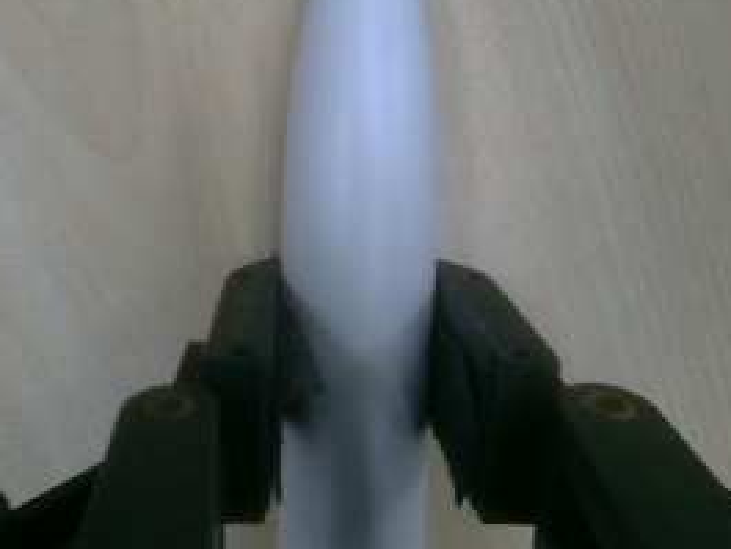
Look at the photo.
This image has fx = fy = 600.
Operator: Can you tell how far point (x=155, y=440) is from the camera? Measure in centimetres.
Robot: 6.1 cm.
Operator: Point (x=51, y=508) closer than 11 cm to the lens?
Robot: yes
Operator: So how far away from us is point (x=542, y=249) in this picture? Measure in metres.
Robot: About 0.119 m from the camera.
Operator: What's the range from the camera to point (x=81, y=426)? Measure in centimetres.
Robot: Around 11.4 cm.
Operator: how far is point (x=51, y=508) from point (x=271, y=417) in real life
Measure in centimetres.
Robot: Estimated: 2.7 cm.
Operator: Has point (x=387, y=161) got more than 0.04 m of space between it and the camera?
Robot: yes
